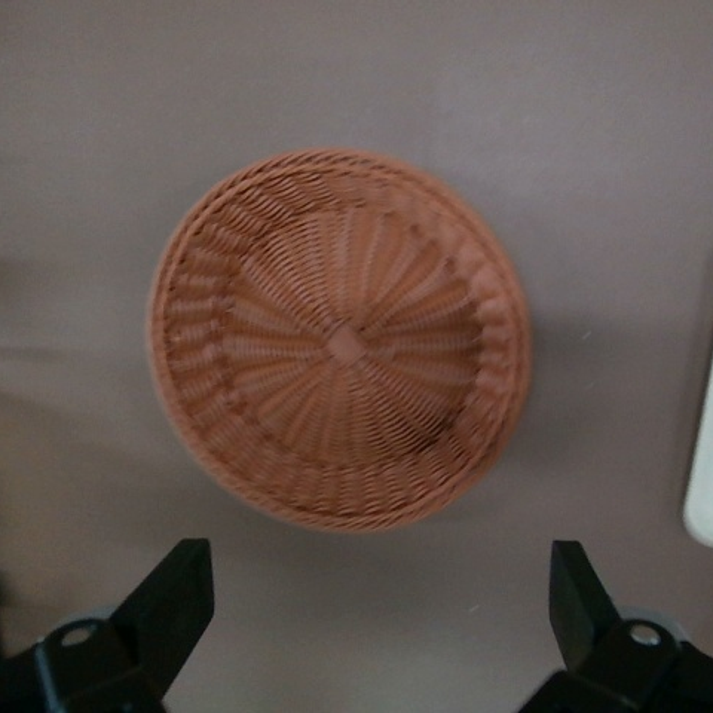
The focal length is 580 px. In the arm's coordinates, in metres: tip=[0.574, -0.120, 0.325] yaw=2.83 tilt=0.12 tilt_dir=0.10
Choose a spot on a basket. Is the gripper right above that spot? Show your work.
Basket: pixel (340, 330)
Where the gripper would land: (454, 347)
Offset right in the image ≈ -0.093 m
Offset up in the image ≈ 0.013 m
Image right, in the arm's axes = (cos(yaw), sin(yaw)) = (cos(2.83), sin(2.83)) = (-0.952, 0.307)
Image up, in the arm's axes = (-sin(yaw), cos(yaw)) = (-0.307, -0.952)
Move = offset right × image right + offset up × image up = -0.093 × (-0.952, 0.307) + 0.013 × (-0.307, -0.952) = (0.085, -0.041) m
Target = tip + move = (0.574, -0.120) + (0.085, -0.041) = (0.659, -0.161) m
Length of the move = √(0.085² + (-0.041)²) = 0.094 m
Lined up (within 0.02 m)? 0.094 ≥ 0.02, so no
